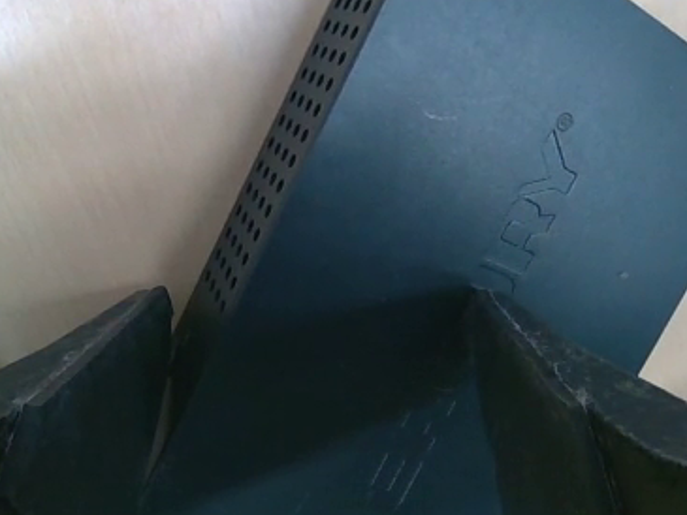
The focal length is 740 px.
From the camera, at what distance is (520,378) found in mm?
113

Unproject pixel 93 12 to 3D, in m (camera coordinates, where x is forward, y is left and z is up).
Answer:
(0.128, 0.044, 0.043)

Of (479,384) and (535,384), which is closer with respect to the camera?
(535,384)

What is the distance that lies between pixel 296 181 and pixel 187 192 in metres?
0.03

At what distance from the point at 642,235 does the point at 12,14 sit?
5.10 inches

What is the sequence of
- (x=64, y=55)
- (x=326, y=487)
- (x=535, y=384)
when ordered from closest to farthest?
(x=535, y=384)
(x=64, y=55)
(x=326, y=487)

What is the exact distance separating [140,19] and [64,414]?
0.236ft

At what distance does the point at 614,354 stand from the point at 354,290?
66mm

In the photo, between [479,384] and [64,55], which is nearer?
[64,55]

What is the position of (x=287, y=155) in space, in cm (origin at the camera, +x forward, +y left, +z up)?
(13.6, 1.0, 1.9)

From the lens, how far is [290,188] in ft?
0.42

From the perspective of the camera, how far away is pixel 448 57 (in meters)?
0.13

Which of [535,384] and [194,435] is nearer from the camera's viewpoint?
[535,384]

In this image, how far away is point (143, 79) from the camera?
134mm

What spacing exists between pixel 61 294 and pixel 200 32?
5.7 centimetres

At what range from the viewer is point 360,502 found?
6.07 inches

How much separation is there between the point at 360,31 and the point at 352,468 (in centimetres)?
8.6

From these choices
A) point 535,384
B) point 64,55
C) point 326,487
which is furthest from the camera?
point 326,487

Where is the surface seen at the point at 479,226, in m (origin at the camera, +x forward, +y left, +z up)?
(0.141, -0.026, 0.006)

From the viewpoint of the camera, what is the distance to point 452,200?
13.7 centimetres

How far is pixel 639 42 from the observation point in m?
0.14

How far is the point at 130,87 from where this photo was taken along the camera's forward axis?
13.4 cm

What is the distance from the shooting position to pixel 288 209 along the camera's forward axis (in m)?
0.13
